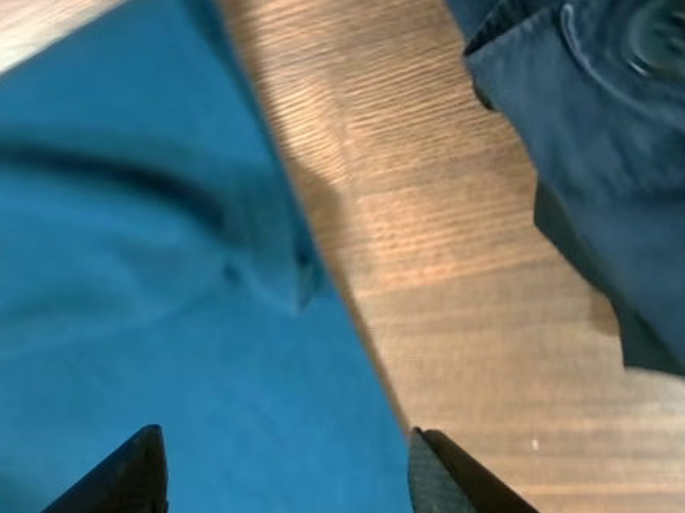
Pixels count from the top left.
Of the left or right border of the picture, which does the cloth at x=663, y=144 sit away from?
left
Pushed sideways the long way to the frame's border, which border does the cloth at x=663, y=144 hit, right or left?
left
